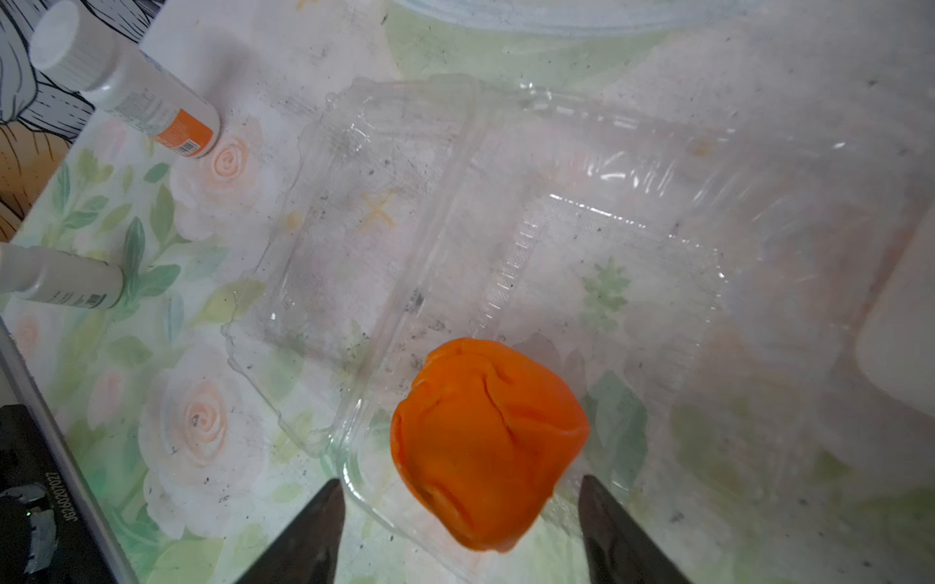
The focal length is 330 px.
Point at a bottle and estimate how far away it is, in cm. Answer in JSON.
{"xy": [85, 57], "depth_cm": 17.9}
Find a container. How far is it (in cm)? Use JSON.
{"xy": [670, 256], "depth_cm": 15.7}
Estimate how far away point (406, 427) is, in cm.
11.8
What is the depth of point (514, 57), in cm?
19.3
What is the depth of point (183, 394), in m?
0.221
